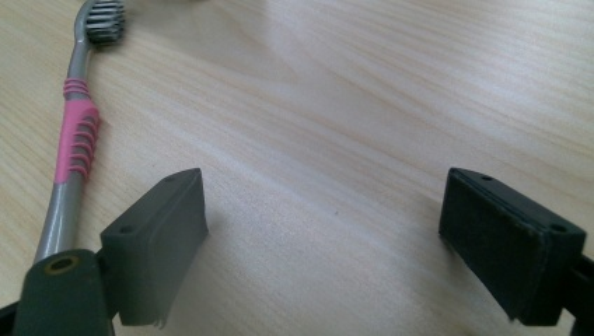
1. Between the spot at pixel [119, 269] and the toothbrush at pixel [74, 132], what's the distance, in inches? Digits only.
3.1
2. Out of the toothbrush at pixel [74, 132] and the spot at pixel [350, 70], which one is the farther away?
spot at pixel [350, 70]
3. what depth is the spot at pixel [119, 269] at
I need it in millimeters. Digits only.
59
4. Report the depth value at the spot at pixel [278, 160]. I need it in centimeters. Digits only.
11.6
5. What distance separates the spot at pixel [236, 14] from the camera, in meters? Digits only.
0.157
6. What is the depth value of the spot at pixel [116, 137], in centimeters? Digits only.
12.1
